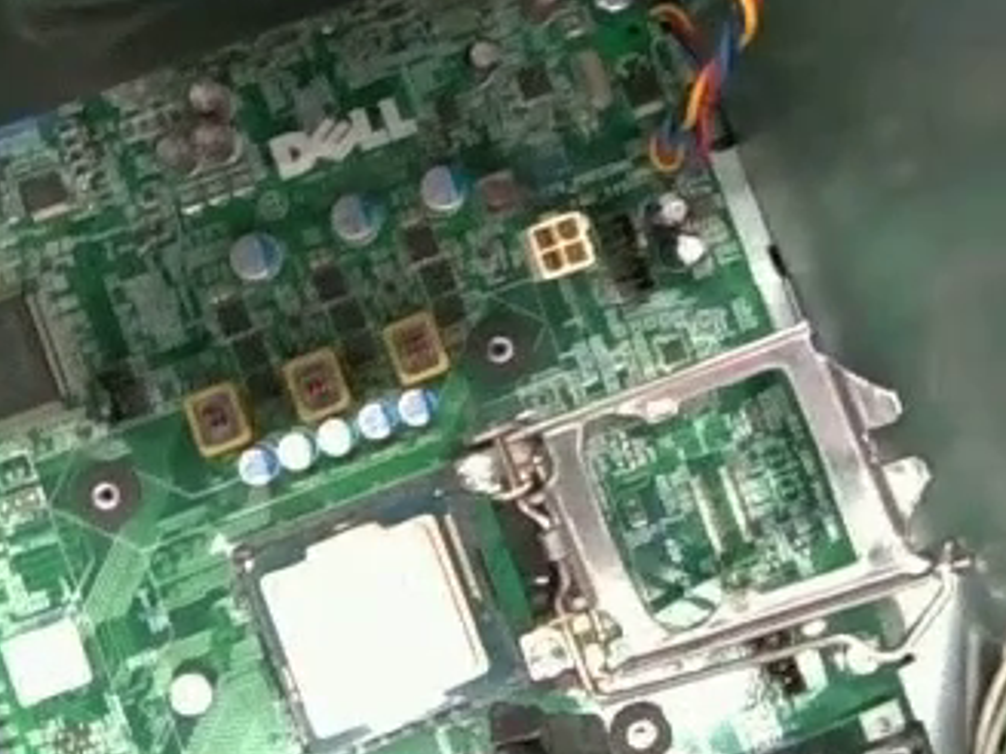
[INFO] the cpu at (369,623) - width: 3.4 cm
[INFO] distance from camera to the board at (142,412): 21.7 cm
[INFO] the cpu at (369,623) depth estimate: 21.3 cm
